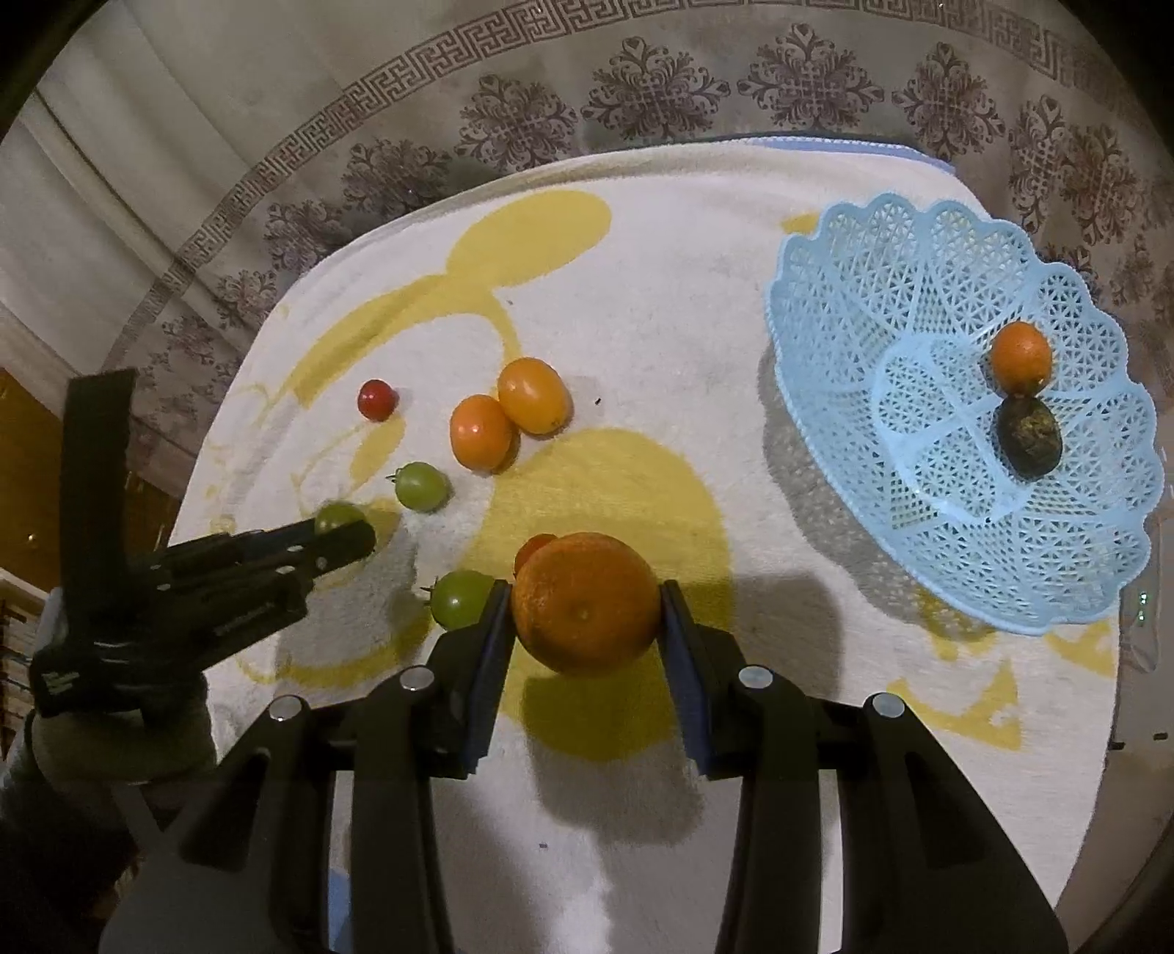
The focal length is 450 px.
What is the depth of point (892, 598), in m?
0.146
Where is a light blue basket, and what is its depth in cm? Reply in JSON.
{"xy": [886, 310], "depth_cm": 18.5}
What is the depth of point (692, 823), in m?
0.141
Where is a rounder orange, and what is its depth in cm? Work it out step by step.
Location: (483, 435)
Endpoints: (459, 403), (501, 466)
Size in pixels = sqrt((501 - 459)^2 + (466 - 403)^2) = 76 px
Actual size: about 4.1 cm
Distance = focal length * actual size / size in pixels = 450 * 4.1 / 76 = 24.3 cm
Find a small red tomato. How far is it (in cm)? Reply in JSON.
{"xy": [376, 398], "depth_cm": 28.7}
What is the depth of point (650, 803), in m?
0.152
